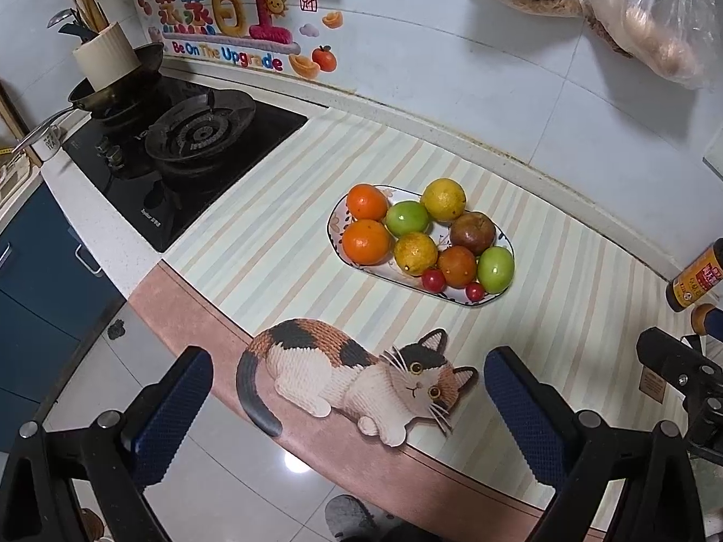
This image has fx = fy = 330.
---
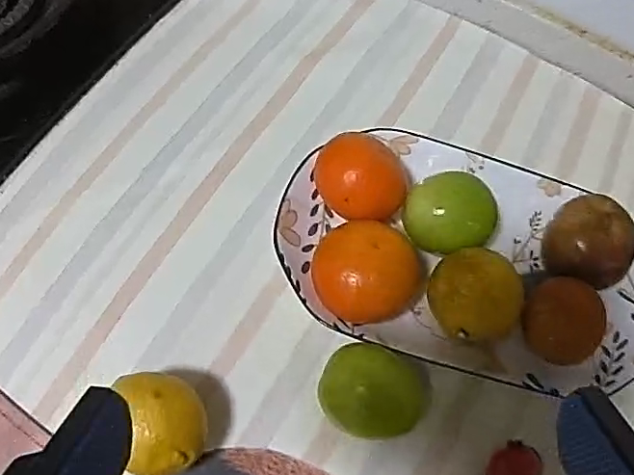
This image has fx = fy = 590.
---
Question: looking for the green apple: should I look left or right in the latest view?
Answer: Right.

